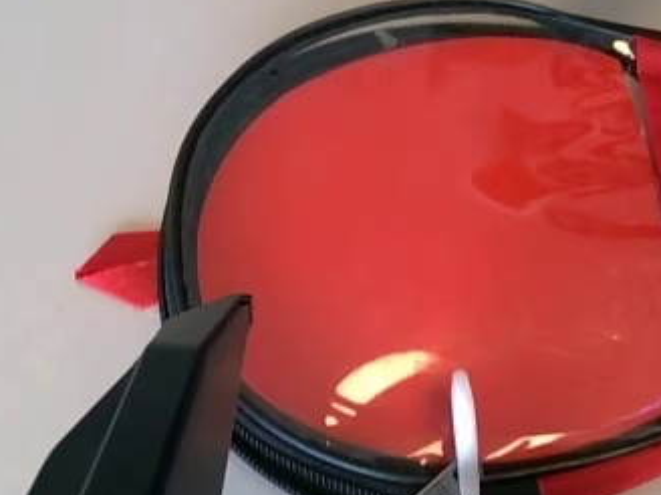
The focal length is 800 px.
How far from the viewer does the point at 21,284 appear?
274 mm

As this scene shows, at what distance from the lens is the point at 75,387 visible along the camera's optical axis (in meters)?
0.25

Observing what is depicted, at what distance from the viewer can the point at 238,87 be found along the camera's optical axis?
0.950 ft

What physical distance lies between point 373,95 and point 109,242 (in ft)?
0.34

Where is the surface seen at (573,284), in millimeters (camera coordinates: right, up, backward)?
(76, -12, -242)

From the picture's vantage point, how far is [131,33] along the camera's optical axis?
1.055 feet

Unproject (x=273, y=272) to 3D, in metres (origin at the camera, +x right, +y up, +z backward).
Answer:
(-0.018, -0.008, -0.256)

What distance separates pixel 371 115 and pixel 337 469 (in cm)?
12.4

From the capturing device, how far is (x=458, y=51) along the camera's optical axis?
28.7 centimetres

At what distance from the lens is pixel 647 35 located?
28.4 cm

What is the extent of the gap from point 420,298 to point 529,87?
90mm

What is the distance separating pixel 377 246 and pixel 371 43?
8.2 centimetres

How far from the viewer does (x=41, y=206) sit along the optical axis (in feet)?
0.95

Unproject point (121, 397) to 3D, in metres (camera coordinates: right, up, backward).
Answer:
(-0.024, -0.018, -0.095)

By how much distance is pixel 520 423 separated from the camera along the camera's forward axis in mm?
222

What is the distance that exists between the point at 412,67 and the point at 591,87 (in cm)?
6.4

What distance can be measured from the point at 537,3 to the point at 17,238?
7.98 inches

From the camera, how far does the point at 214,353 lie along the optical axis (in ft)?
0.35
